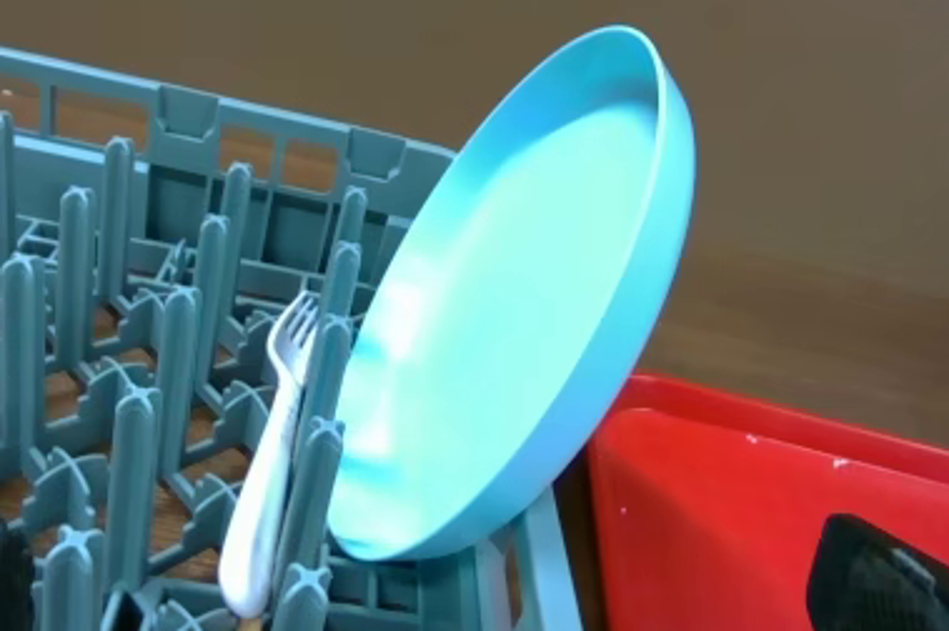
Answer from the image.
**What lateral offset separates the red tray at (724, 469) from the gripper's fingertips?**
0.151 m right

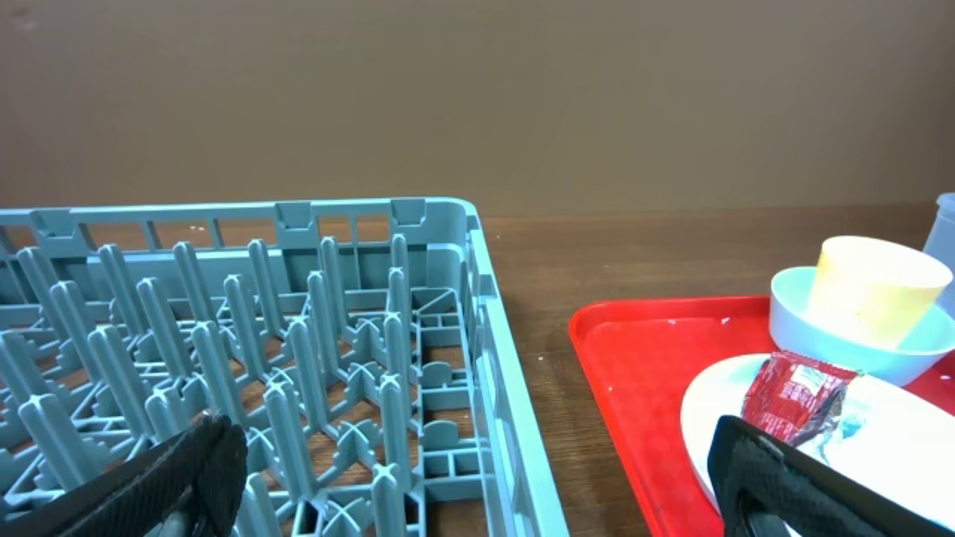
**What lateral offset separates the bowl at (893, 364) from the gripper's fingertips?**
0.284 m right

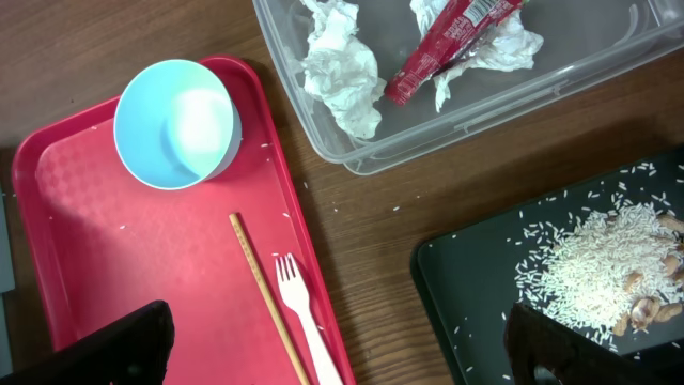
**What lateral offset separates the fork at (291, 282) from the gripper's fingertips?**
0.047 m left

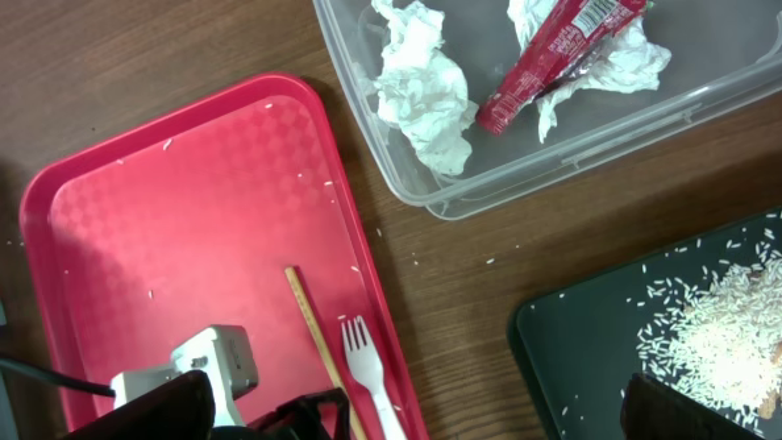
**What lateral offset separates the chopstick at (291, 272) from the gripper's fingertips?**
0.104 m left

